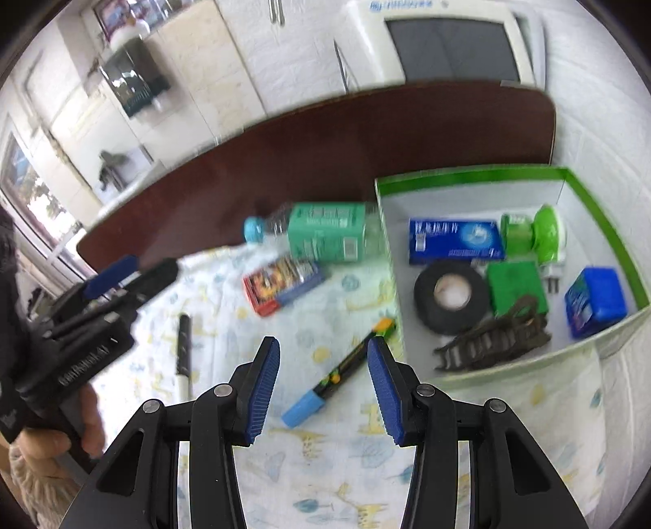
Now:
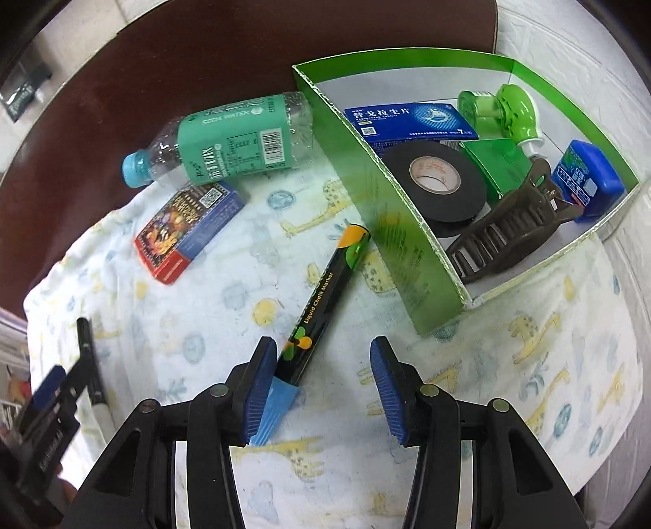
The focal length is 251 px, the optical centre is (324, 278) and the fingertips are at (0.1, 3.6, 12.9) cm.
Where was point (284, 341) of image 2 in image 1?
[325, 375]
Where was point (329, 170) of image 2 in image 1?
[387, 269]
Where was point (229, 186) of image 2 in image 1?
[318, 265]
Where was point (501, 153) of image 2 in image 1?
[515, 276]
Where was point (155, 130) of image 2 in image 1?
[271, 205]
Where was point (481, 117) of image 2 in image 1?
[513, 239]
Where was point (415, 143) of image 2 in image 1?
[446, 263]
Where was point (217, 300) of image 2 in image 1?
[293, 338]
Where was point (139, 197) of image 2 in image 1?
[251, 247]
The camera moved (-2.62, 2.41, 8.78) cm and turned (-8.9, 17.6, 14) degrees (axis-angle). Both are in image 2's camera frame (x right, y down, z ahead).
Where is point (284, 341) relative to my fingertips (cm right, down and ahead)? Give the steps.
In image 1: (325, 375)
Lens distortion: too large to triangulate
Depth by eye: about 13.6 cm
Right of the camera = (x - centre x) * depth / focal length = (284 - 324) * 13.6 / 251 = -2.2 cm
Down from the camera = (y - centre y) * depth / focal length = (341 - 278) * 13.6 / 251 = 3.4 cm
Offset = (right, down, depth) - fingertips = (-2.2, 3.4, 13.6) - (0.1, 3.6, 12.9) = (-2.3, -0.2, 0.7) cm
Between the fingers? maybe
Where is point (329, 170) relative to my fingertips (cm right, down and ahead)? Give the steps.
In image 1: (387, 269)
Lens distortion: too large to triangulate
Depth by eye: about 17.8 cm
Right of the camera: about 0.4 cm
Down from the camera: about -8.2 cm
Offset = (right, down, depth) - fingertips = (0.4, -8.2, 17.8) - (0.1, 3.6, 12.9) = (0.3, -11.8, 4.9) cm
Between the fingers? no
